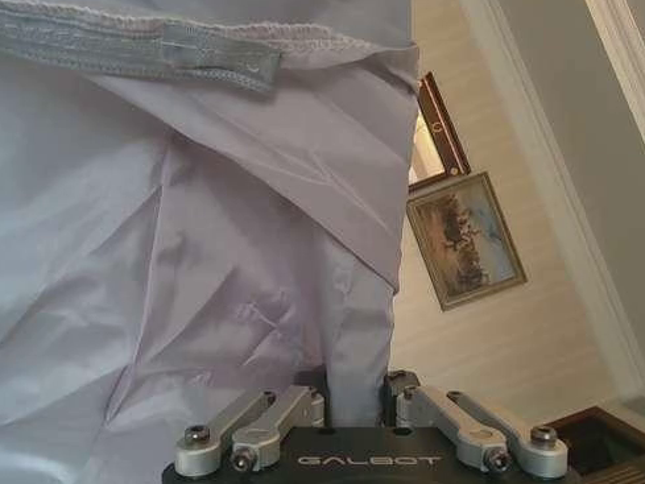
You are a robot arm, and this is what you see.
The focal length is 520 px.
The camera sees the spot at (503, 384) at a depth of 351.7 cm.
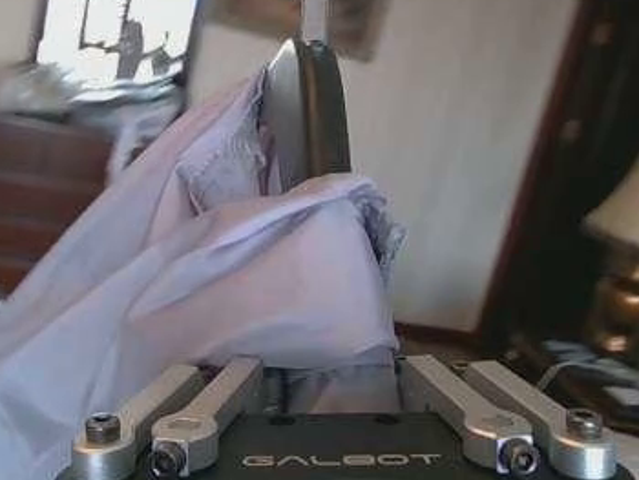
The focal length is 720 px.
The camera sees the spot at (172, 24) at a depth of 316.7 cm.
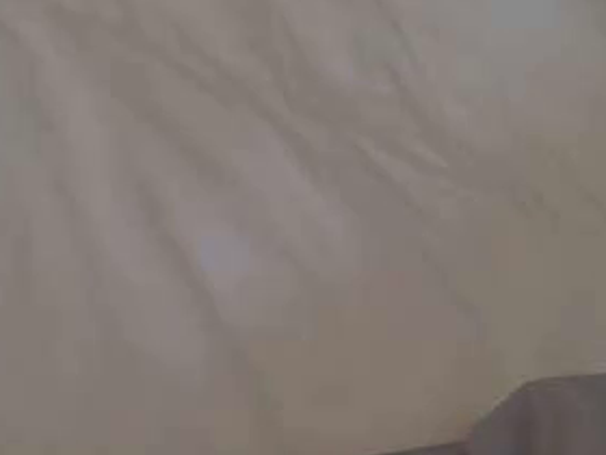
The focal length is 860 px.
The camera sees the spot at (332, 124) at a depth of 40.1 cm.
